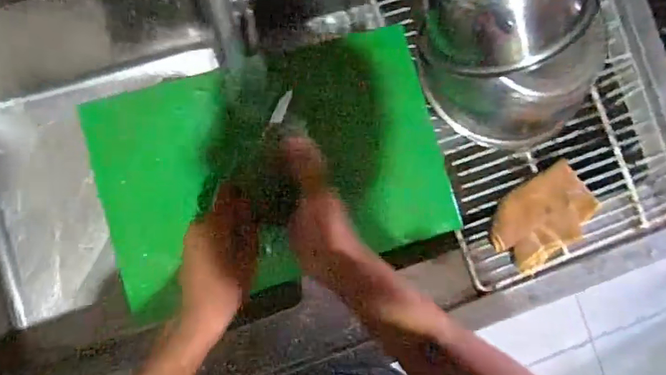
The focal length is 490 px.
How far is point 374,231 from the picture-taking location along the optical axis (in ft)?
2.204

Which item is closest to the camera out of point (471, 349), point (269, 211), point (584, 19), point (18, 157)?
point (471, 349)

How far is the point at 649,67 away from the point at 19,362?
1.055m

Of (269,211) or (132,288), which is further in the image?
(132,288)

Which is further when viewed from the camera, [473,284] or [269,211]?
[473,284]

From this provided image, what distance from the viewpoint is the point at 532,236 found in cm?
66.9

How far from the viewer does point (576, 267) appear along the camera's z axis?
690 millimetres

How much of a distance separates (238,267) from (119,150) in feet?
0.890

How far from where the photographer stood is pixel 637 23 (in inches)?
28.70

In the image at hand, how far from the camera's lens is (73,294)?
2.961ft

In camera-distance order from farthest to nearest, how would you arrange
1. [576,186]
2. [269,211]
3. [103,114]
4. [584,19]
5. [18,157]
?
1. [18,157]
2. [576,186]
3. [103,114]
4. [584,19]
5. [269,211]

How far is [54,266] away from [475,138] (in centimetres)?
77.7

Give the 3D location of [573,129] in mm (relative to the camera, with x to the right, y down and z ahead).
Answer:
(345, -83, 697)

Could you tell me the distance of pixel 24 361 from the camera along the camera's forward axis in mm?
747

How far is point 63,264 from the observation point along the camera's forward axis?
0.906 meters

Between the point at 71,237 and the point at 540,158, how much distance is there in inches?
32.79

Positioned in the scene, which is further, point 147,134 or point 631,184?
point 631,184

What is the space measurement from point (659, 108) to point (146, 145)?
74.7cm

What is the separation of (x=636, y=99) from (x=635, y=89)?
0.020 metres

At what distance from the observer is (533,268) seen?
0.669 meters

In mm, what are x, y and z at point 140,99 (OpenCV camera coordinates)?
(-252, -115, 634)

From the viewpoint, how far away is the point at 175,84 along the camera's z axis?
25.34 inches

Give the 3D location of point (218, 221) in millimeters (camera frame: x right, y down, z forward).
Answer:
(-113, 33, 478)
